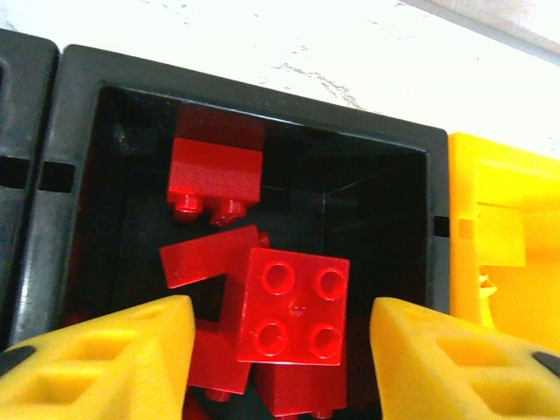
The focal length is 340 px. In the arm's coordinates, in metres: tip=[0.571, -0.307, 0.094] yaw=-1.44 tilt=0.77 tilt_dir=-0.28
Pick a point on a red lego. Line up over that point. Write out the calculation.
Red lego: pixel (292, 303)
Spot straight below the gripper: (281, 315)
Gap right in the image ≈ 0.003 m
Gap up in the image ≈ 0.004 m
Image right, in the arm's axes = (cos(yaw), sin(yaw)) = (cos(-1.44), sin(-1.44)) = (0.130, -0.991)
Image up, in the arm's axes = (-sin(yaw), cos(yaw)) = (0.991, 0.130)
Move = gap right × image right + gap up × image up = 0.003 × (0.130, -0.991) + 0.004 × (0.991, 0.130) = (0.004, -0.002) m
Goal = tip + move = (0.571, -0.307) + (0.004, -0.002) = (0.575, -0.309) m
Distance to move = √(0.004² + (-0.002)²) = 0.004 m
Lined up before moving (within 0.02 m)? 0.004 < 0.02, so yes
